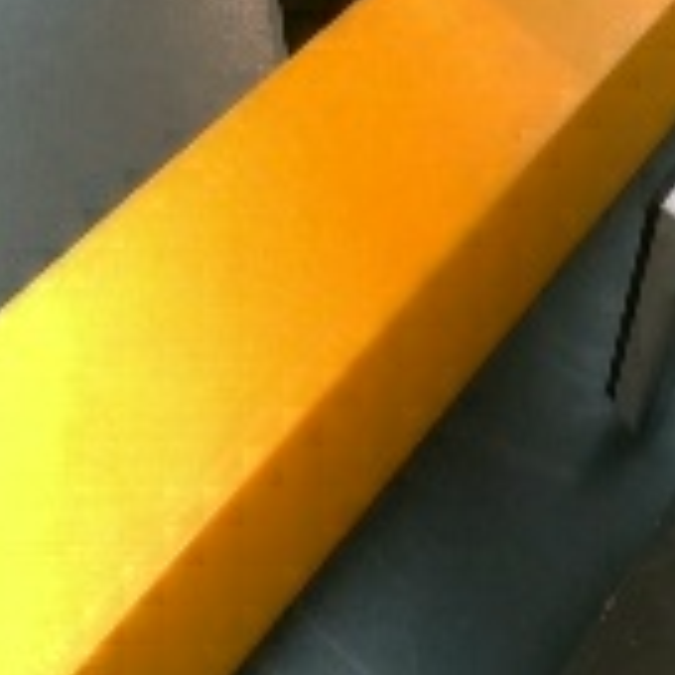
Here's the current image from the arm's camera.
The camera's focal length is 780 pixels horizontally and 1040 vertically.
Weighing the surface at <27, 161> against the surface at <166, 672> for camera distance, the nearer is the surface at <166, 672>.
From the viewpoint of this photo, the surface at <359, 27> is 0.126 meters away.
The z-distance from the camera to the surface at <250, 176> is 0.113 meters.
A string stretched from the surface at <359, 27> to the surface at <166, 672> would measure 0.078 meters.
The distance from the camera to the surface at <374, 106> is 0.118 meters.
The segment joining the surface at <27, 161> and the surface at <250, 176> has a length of 0.075 meters.
